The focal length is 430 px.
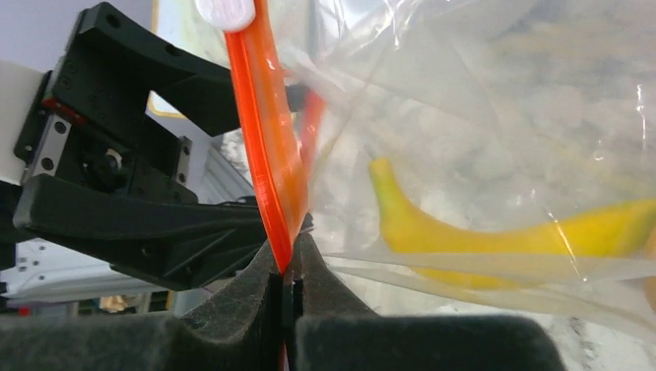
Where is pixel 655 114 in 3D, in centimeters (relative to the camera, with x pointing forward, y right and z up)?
(27.3, 20.5, 4.4)

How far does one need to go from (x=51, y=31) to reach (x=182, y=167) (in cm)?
50.3

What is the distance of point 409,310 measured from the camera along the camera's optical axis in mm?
422

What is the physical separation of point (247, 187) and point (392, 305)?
1.148 ft

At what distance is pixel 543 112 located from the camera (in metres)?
0.33

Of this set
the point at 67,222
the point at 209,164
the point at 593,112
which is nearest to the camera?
the point at 67,222

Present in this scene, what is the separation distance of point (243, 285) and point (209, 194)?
755 millimetres

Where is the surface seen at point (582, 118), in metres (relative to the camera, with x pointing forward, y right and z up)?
(0.306, 0.179, 0.047)

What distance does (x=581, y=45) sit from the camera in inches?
12.11

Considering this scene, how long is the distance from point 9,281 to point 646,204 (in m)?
0.60

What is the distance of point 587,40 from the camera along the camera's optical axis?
0.30m

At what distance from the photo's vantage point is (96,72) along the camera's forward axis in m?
0.21

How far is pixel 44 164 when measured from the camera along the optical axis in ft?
0.60

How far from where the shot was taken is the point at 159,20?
562 millimetres

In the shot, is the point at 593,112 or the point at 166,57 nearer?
the point at 166,57

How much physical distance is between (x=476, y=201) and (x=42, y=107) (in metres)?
0.32

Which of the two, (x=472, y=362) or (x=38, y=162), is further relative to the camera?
(x=38, y=162)

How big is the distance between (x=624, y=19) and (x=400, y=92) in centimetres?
19.0

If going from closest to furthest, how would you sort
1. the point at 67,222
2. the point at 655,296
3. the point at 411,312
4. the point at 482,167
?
the point at 67,222 → the point at 655,296 → the point at 482,167 → the point at 411,312

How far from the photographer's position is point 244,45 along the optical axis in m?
0.10

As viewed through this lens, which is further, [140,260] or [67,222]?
[140,260]

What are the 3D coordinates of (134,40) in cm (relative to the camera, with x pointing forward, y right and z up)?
(21.3, -9.9, 7.4)

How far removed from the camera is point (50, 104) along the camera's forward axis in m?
0.19
